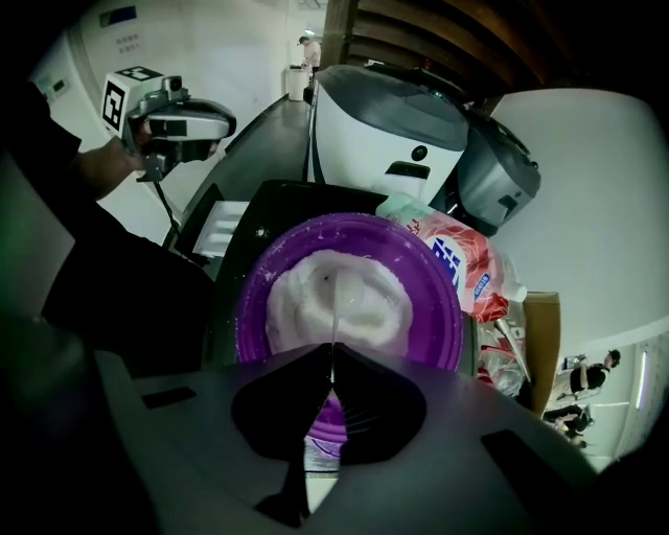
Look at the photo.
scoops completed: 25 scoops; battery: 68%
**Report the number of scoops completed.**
25 scoops

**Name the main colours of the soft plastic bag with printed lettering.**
Red and white, with some blue

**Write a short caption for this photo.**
Gripper over a bowl of white contents

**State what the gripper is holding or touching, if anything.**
The gripper's jaws seem to be pinching a thin, pale utensil over the bowl.

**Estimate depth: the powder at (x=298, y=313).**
14.0 centimeters

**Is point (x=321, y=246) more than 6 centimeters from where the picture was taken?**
yes

